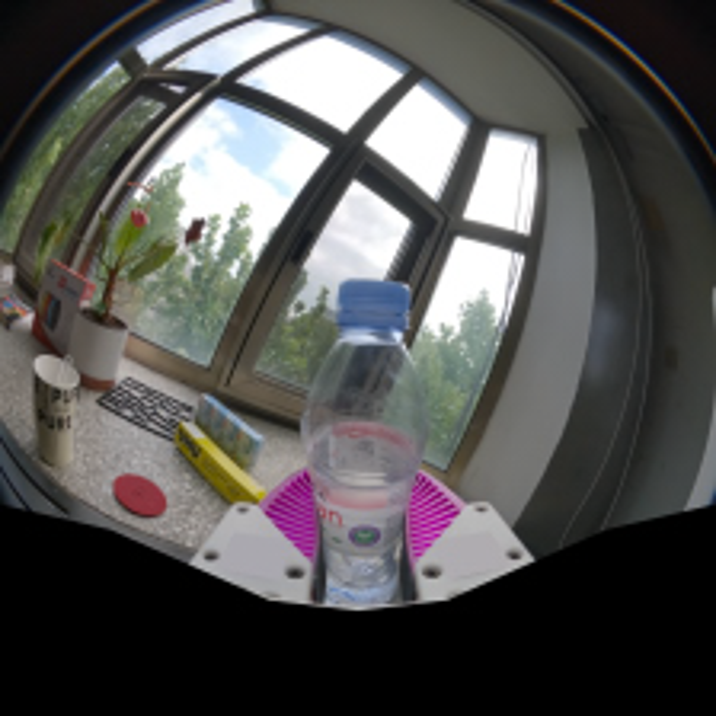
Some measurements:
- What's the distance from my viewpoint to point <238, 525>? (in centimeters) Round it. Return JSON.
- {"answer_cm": 8}
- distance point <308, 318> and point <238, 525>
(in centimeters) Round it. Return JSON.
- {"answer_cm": 99}
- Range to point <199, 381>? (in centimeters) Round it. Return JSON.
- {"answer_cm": 86}
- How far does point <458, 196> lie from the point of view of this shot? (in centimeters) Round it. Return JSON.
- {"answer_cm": 128}
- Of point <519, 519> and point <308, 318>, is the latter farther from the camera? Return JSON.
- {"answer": true}
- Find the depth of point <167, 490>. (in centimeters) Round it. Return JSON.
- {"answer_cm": 32}
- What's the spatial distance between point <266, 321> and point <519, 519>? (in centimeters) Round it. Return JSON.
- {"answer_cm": 108}
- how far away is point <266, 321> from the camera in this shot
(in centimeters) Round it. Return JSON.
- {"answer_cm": 88}
